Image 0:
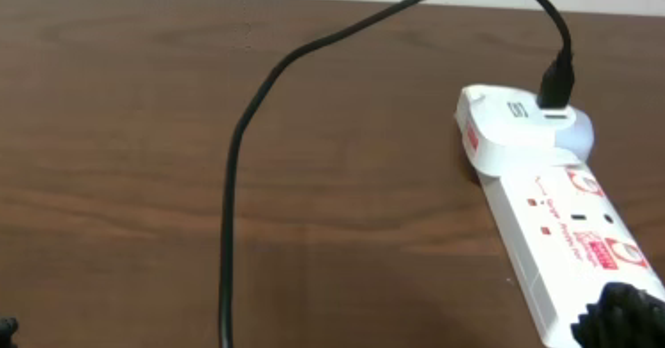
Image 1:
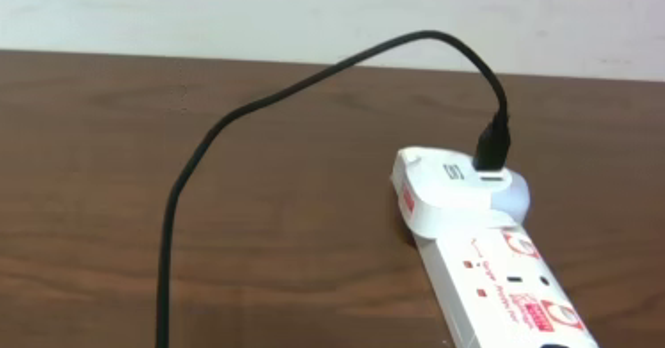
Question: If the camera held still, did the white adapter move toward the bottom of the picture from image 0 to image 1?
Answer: yes

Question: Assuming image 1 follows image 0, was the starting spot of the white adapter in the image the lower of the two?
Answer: no

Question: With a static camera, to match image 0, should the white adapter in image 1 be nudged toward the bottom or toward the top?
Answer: toward the top

